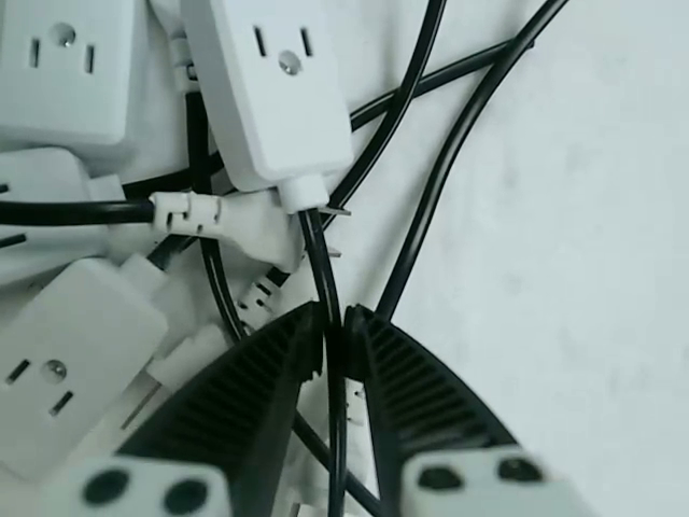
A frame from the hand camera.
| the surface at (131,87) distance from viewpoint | 12.3cm |
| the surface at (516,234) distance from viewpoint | 15.6cm |
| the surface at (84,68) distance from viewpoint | 11.7cm |
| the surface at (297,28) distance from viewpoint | 11.7cm |
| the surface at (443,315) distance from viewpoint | 15.2cm |
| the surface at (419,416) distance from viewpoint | 9.2cm |
